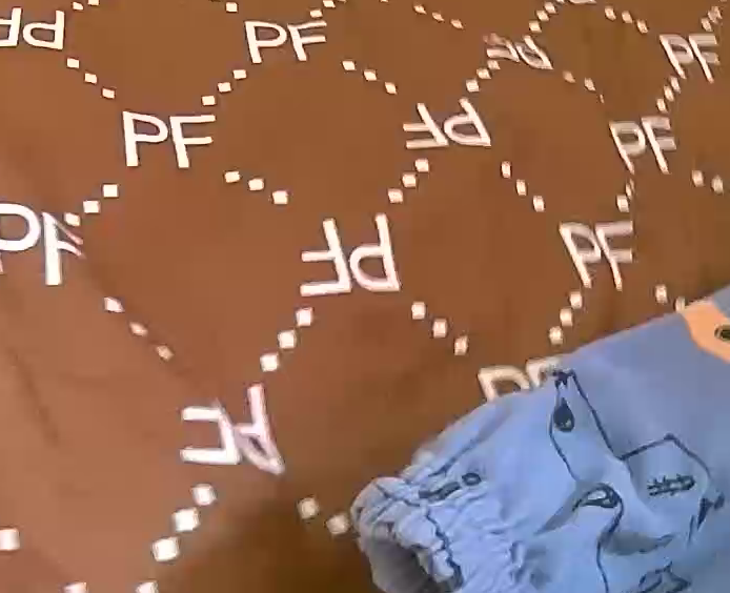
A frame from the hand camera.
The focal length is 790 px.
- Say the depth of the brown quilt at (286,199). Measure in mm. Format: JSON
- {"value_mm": 281}
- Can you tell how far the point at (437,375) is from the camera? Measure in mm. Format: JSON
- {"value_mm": 268}
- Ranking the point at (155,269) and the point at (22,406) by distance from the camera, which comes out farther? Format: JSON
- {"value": "point at (155,269)"}
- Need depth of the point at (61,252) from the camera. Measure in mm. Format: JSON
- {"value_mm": 233}
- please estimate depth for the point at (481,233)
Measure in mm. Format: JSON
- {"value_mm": 302}
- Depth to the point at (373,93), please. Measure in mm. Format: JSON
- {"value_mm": 323}
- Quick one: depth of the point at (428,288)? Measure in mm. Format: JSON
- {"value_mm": 282}
